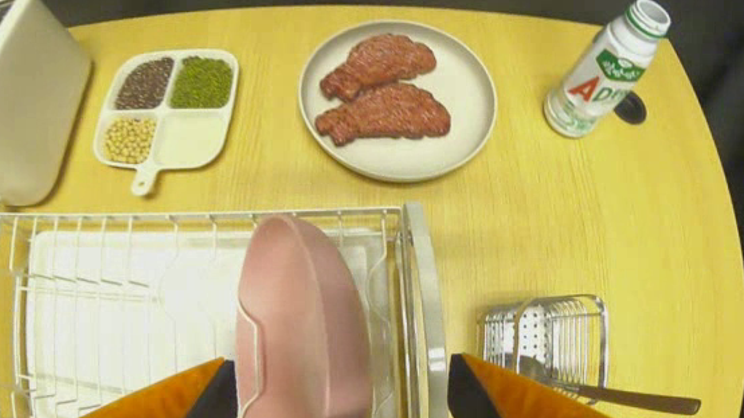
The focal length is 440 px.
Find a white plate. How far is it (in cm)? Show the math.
Location: (399, 160)
Edges: (300, 100), (494, 100)
Span in the image = 494 - 300 = 194 px
True span: about 19.8 cm
Distance = focal length * true span / span in the image = 440 * 19.8 / 194 = 44.9 cm
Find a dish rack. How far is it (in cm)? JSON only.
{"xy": [106, 288], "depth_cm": 35.8}
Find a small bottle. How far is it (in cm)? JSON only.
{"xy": [609, 69], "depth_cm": 31.7}
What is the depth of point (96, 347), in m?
0.332
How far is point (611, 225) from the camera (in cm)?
39.2
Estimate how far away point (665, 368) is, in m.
0.322
